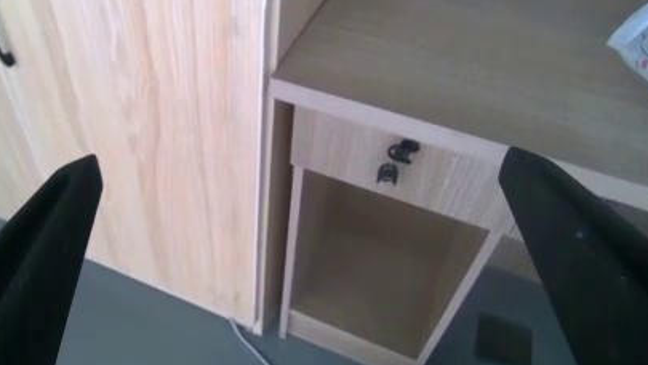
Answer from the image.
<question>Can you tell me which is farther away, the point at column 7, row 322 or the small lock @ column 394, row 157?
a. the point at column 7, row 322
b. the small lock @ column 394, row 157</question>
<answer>b</answer>
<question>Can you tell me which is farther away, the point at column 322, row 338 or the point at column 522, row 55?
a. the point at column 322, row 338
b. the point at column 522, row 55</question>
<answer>a</answer>
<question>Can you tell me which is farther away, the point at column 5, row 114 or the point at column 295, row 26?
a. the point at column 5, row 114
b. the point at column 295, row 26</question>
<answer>a</answer>
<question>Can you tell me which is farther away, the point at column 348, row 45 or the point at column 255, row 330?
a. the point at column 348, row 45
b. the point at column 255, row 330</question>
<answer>b</answer>
